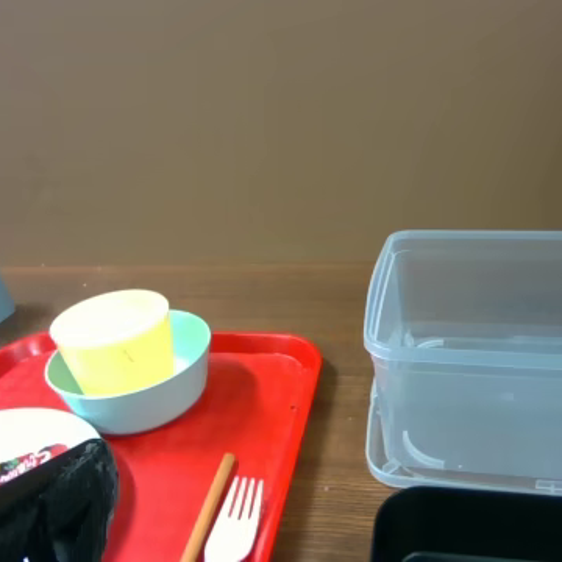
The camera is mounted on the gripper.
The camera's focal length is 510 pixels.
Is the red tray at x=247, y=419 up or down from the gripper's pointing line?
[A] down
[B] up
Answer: A
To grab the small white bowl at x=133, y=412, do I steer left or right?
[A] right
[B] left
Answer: B
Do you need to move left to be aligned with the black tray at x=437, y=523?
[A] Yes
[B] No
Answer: B
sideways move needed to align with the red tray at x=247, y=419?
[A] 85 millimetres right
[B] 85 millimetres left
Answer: B
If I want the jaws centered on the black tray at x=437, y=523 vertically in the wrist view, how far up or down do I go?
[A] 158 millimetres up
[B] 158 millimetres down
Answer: B
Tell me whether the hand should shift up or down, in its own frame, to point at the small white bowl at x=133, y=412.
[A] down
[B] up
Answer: A
